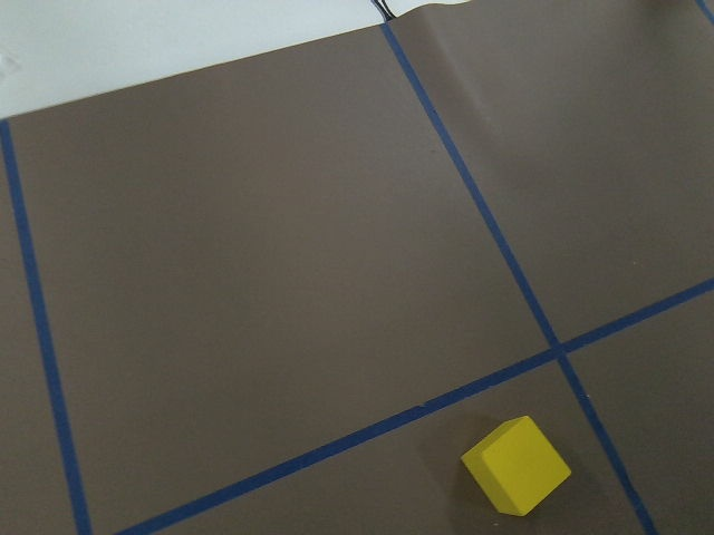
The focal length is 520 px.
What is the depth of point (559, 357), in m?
0.460
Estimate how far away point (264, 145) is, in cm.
50.8
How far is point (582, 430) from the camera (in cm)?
44.0
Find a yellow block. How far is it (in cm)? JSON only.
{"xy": [517, 467], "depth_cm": 37.5}
